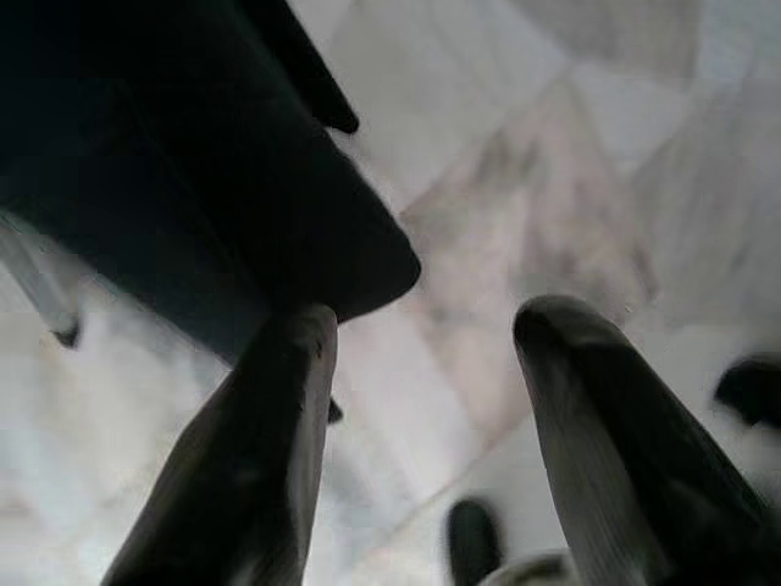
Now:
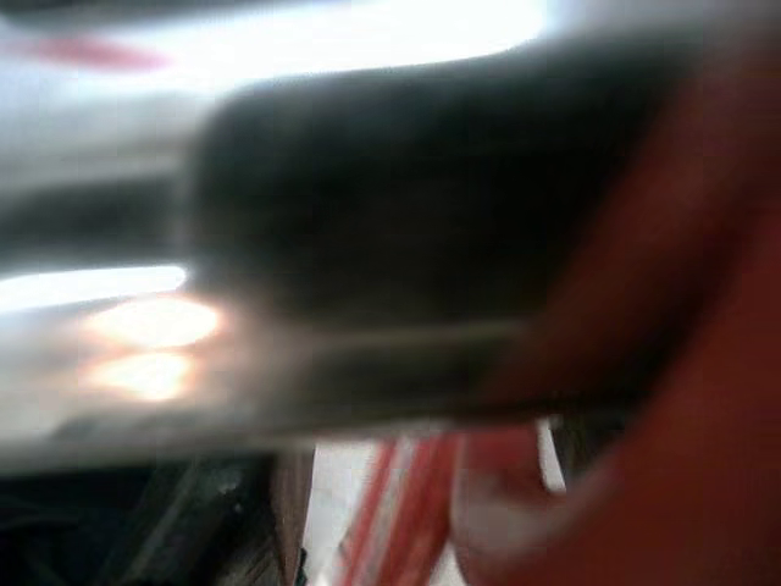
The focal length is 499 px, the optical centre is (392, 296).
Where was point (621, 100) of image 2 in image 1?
out of view
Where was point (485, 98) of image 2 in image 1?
out of view
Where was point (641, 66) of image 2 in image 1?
out of view
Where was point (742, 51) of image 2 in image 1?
out of view
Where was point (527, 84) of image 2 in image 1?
out of view
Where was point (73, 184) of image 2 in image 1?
out of view
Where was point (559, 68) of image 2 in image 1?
out of view
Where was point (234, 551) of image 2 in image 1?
on the gripper
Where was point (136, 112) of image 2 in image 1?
out of view
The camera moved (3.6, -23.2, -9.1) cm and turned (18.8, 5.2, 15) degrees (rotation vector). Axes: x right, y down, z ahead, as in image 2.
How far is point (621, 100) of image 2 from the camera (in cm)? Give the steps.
Match in image 1: out of view, so can't triangulate
Depth by eye ≈ 6.0 cm
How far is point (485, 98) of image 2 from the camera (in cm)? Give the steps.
Match in image 1: out of view, so can't triangulate
Depth by eye ≈ 6.2 cm
